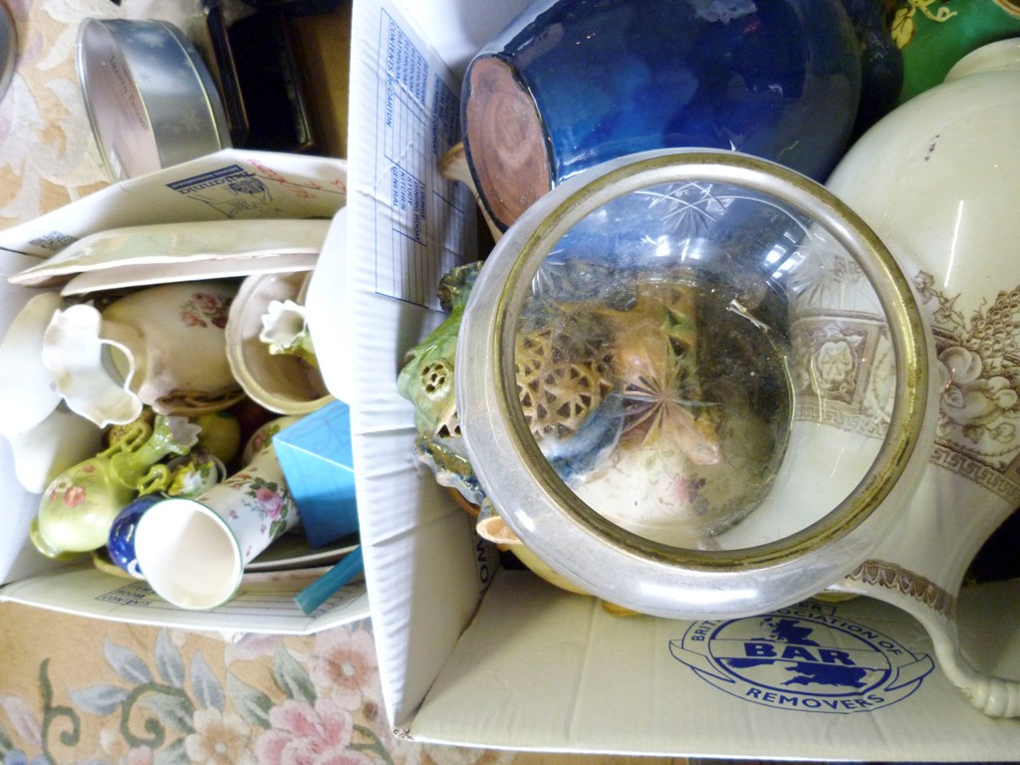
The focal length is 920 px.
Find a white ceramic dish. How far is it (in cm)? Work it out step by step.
Pixel: (179, 252)
Endpoints: (8, 280), (324, 237)
Apparent size = sqrt((324 - 8)^2 + (280 - 237)^2) = 319 px
True size ≈ 27.7 cm
Distance from the camera = focal length * true size / apparent size = 920 * 27.7 / 319 = 79.9 cm
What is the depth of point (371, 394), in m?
0.692
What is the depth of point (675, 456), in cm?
58.6
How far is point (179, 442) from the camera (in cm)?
87.3
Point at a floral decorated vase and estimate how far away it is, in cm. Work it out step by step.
Pixel: (144, 353)
Endpoints: (47, 368), (224, 341)
Apparent size = sqrt((224 - 47)^2 + (368 - 341)^2) = 179 px
True size ≈ 16.8 cm
Distance from the camera = focal length * true size / apparent size = 920 * 16.8 / 179 = 86.3 cm
